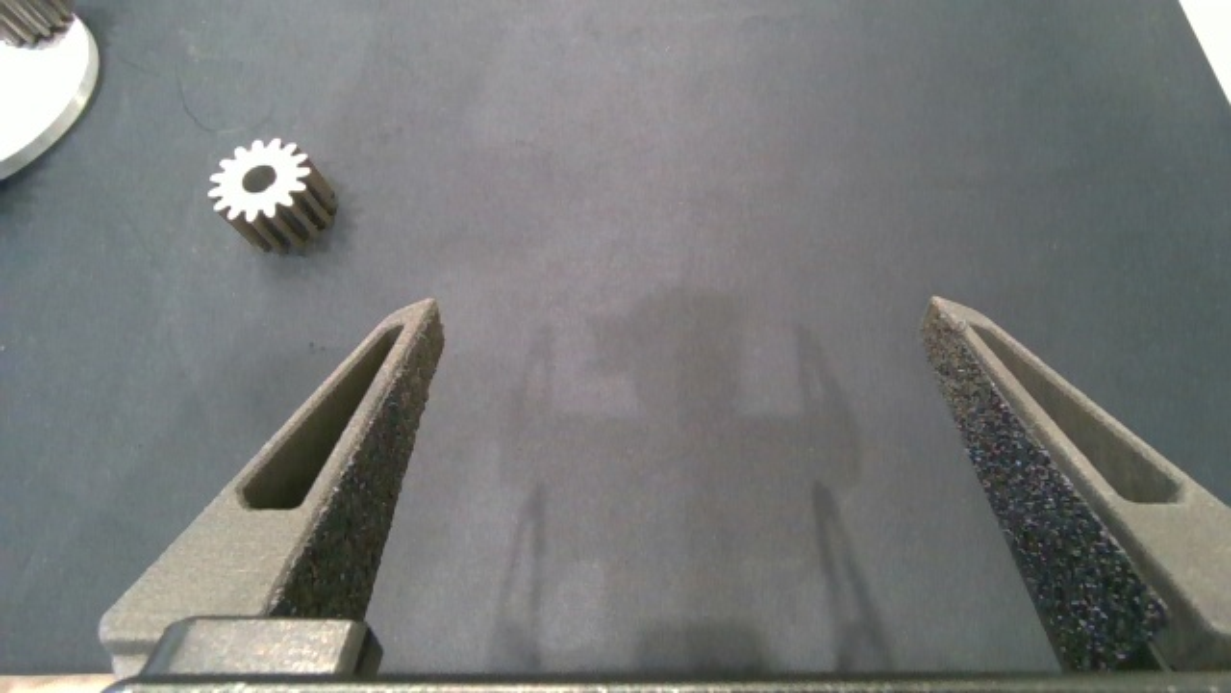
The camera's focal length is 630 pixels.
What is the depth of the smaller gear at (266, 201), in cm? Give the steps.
Real span ≈ 4.1 cm
Edge pixels: (238, 230), (309, 159)
Span in the image = √((309 - 238)² + (230 - 159)²) = 100 px
Depth = focal length · real span / span in the image = 630 · 4.1 / 100 = 25.8 cm
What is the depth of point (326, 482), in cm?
8.0
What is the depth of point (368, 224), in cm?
27.6
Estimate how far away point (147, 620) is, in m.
0.064
